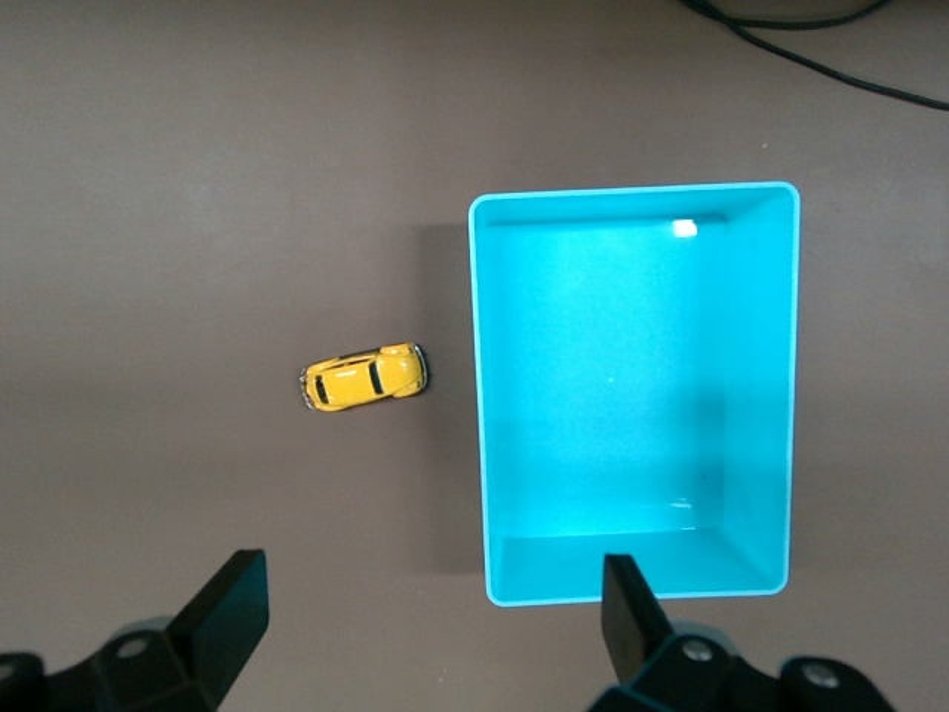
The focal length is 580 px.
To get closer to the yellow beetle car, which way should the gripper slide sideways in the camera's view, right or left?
left
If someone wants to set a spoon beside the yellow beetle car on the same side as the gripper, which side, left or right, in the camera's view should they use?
right
